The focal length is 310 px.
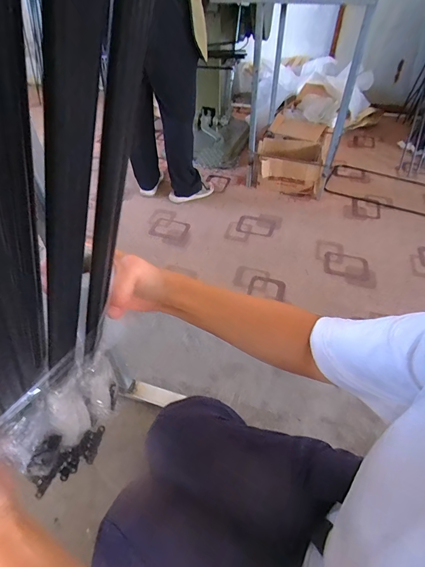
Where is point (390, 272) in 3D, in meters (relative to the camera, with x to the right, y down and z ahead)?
(0.842, -0.052, 1.454)

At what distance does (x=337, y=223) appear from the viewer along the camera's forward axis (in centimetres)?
147.6

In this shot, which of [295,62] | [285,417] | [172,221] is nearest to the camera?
[285,417]

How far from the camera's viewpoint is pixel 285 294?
1.176 m

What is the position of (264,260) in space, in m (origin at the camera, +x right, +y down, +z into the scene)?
(0.216, -0.096, 1.272)

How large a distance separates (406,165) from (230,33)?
1.191 meters

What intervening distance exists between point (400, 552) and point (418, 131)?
92.79 inches

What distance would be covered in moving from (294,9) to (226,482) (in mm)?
2348

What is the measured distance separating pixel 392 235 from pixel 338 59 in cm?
141.7

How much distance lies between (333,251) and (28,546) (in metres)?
1.299

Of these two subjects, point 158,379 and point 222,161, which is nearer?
point 158,379

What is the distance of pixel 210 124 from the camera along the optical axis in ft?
6.151

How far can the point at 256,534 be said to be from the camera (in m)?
0.398

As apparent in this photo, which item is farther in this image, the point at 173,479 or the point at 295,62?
the point at 295,62

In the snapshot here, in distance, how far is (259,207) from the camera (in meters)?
1.532

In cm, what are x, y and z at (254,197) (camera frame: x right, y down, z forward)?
(21.3, -44.0, 157.1)

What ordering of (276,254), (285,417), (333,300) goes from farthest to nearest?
(276,254) → (333,300) → (285,417)

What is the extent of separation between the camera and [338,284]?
1.198 m

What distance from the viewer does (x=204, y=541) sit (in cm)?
38.8

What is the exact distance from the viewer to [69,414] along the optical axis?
0.295 m

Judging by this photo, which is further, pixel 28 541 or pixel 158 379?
pixel 158 379

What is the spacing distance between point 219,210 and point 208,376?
91.3 centimetres

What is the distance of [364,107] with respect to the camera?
192.9 centimetres
